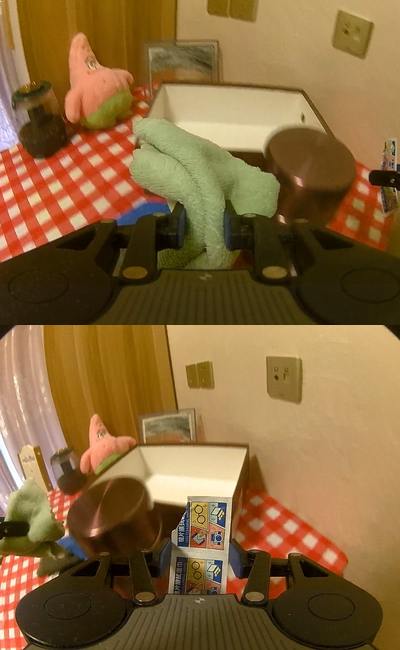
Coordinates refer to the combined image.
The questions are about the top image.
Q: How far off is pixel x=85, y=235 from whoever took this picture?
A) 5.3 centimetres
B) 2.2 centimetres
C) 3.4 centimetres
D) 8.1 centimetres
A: D)
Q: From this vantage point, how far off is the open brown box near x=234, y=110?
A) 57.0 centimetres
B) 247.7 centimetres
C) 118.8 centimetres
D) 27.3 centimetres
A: A)
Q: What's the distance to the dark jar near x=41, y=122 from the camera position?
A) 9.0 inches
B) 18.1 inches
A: B)
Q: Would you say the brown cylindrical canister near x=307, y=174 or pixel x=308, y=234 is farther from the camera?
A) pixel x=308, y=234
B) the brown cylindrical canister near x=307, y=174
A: B)
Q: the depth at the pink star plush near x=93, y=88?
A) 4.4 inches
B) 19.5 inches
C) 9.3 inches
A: B)
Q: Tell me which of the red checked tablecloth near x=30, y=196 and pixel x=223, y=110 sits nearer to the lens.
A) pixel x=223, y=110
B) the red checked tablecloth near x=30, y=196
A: B)
